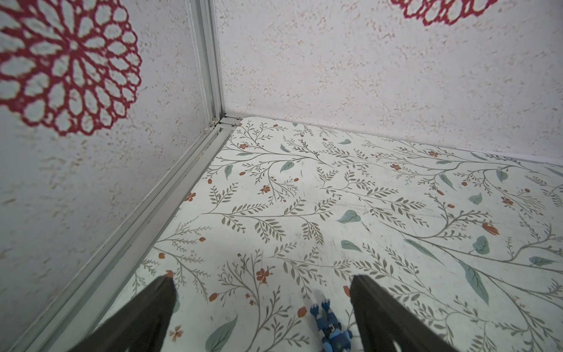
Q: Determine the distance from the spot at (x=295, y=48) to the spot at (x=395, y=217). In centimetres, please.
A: 32.5 cm.
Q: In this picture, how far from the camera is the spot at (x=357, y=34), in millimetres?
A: 341 mm.
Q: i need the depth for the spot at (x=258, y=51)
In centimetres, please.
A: 40.0 cm.
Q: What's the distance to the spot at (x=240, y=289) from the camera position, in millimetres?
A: 194 mm.
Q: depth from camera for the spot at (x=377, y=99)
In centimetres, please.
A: 39.2 cm.
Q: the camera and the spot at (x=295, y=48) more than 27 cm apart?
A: Yep.
